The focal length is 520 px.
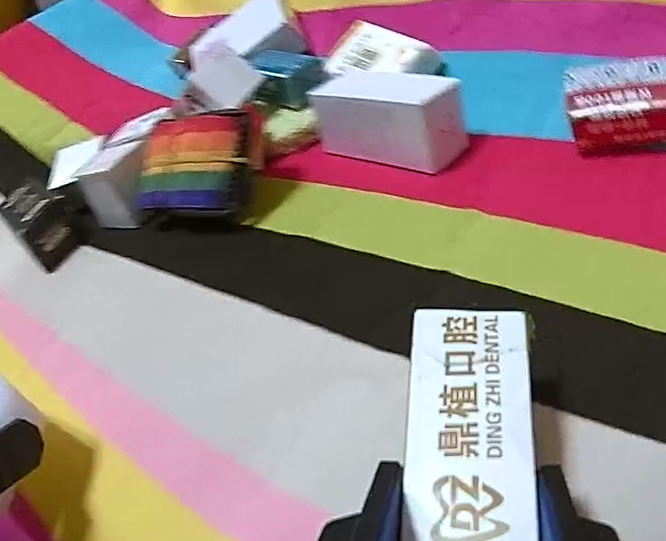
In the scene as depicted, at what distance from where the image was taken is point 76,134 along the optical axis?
40.9 cm

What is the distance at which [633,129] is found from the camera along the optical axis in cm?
20.1

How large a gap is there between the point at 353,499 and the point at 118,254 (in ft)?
0.77

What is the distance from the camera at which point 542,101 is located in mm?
254

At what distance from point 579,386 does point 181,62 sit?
1.358ft

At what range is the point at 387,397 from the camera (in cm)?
16.9

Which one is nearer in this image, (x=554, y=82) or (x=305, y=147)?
(x=554, y=82)

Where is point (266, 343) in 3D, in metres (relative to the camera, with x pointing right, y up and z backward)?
(-0.027, -0.028, -0.207)

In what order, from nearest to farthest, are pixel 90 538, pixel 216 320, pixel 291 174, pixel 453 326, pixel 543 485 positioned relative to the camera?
1. pixel 543 485
2. pixel 453 326
3. pixel 90 538
4. pixel 216 320
5. pixel 291 174

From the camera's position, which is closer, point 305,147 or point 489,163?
point 489,163

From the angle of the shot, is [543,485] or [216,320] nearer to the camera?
[543,485]

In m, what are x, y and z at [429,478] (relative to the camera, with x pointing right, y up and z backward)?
(0.020, -0.045, -0.106)

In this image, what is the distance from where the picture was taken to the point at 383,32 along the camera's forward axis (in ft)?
1.07

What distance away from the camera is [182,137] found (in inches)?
10.69

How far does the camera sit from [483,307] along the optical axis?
183mm

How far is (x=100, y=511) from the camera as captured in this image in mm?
172

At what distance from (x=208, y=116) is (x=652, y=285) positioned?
23.3 centimetres

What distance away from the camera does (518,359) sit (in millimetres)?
120

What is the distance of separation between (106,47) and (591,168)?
0.47 m

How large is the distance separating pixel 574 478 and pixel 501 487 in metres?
0.04

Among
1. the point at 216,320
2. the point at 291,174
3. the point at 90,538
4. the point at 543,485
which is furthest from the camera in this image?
the point at 291,174

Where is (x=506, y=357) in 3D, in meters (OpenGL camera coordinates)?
(0.042, -0.021, -0.121)

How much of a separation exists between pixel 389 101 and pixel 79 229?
236mm
